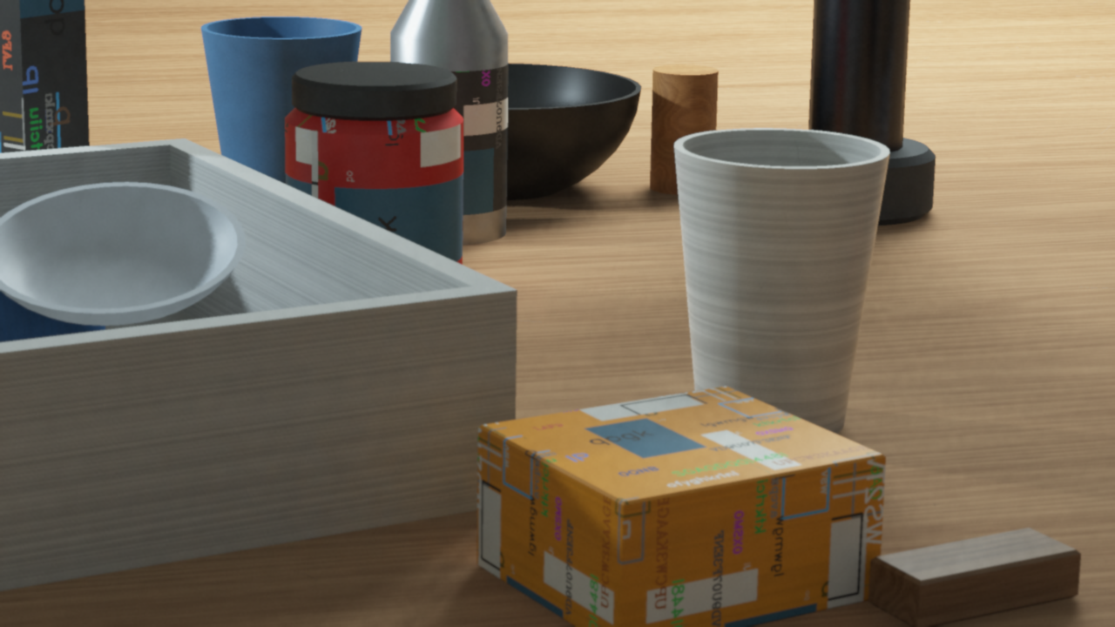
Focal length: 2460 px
Prompt: From where this photo was taken, how far away is the cup seen at x=779, y=261? Answer in a sentence.
Response: Measured from the camera, the cup seen at x=779, y=261 is 879 mm away.

Prompt: Is the block seen at x=974, y=577 nearer the camera than the bowl seen at x=117, y=252 is? (Y/N)
Response: Y.

Prompt: distance from camera to the cylinder seen at x=679, y=116? Answer in a sentence.
Response: Seen from the camera, the cylinder seen at x=679, y=116 lies at a depth of 1323 mm.

Prompt: Of the two, the surface at x=564, y=216 and the surface at x=361, y=118, which is closest to the camera? Answer in a sentence.
Response: For the surface at x=564, y=216 versus the surface at x=361, y=118, closer to the camera is the surface at x=361, y=118.

Prompt: From where the camera stands, is the surface at x=138, y=171 or the surface at x=427, y=513 closer? Answer in a sentence.
Response: Depth-wise, of the surface at x=138, y=171 and the surface at x=427, y=513, the nearer is the surface at x=427, y=513.

Prompt: The surface at x=1111, y=222 farther than the surface at x=803, y=443 by? Answer in a sentence.
Response: The depth gap between the surface at x=803, y=443 and the farther surface at x=1111, y=222 is 534 mm.

